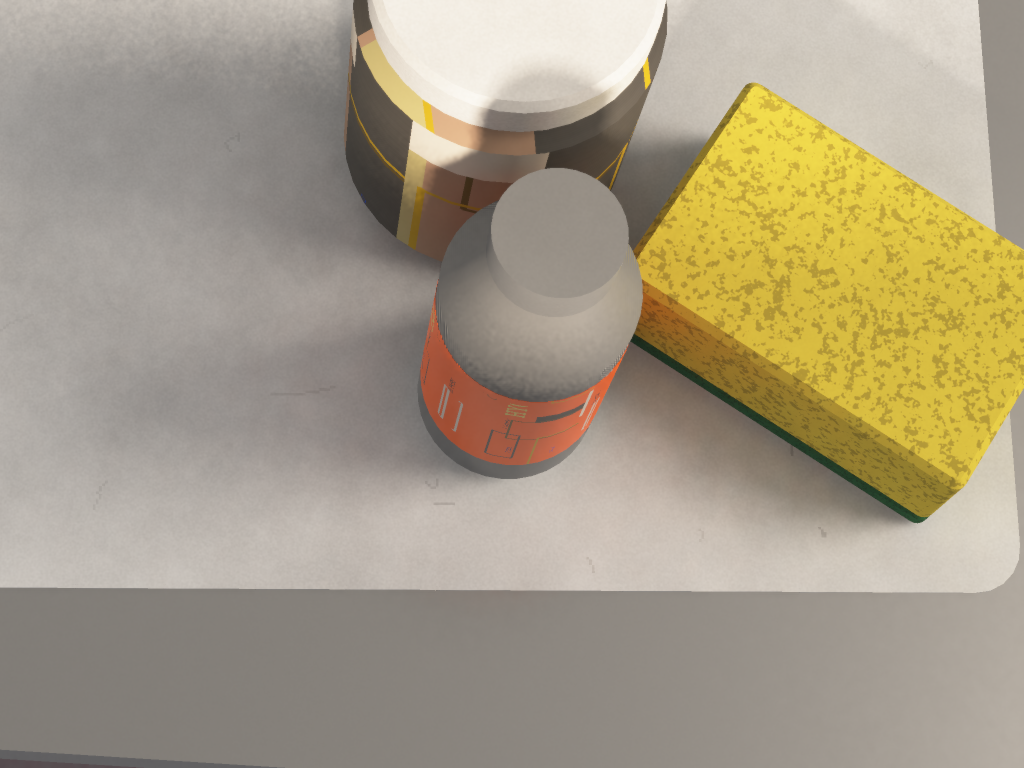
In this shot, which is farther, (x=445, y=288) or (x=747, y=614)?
(x=747, y=614)

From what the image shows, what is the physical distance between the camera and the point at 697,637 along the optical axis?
24.00 inches

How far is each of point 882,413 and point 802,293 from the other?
0.121ft

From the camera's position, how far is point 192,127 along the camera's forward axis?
0.636m

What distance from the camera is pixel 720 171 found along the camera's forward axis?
60.3 cm

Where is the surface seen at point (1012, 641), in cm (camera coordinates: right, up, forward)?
(13.2, -6.8, 61.8)

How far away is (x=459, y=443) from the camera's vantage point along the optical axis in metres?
0.598

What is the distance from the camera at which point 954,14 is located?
26.30 inches

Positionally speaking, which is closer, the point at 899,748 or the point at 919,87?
the point at 899,748

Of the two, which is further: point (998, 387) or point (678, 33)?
point (678, 33)

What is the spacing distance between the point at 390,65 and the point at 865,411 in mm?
149

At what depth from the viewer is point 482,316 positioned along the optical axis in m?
0.525

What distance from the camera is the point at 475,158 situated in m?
0.554

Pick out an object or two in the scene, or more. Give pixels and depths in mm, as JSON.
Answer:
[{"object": "bottle", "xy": [529, 324], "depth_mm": 519}]

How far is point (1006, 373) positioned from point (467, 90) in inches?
6.43

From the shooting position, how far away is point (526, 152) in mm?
549

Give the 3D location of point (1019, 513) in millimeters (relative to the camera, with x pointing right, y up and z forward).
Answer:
(136, -35, 628)

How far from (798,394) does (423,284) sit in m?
0.107
